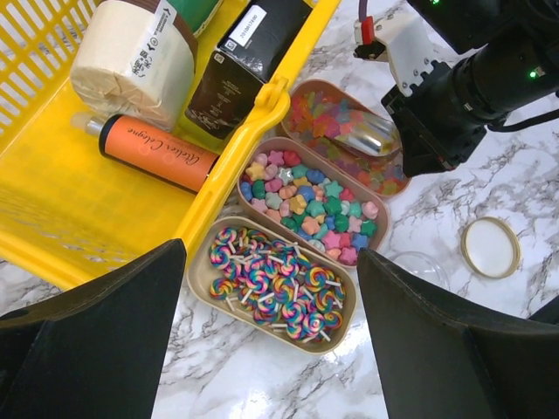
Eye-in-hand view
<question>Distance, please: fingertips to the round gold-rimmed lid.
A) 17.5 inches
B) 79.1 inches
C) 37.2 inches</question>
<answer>A) 17.5 inches</answer>
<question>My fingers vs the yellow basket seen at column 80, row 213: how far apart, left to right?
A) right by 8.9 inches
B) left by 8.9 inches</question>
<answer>B) left by 8.9 inches</answer>
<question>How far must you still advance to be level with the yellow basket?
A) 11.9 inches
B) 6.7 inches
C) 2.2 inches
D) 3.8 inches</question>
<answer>B) 6.7 inches</answer>
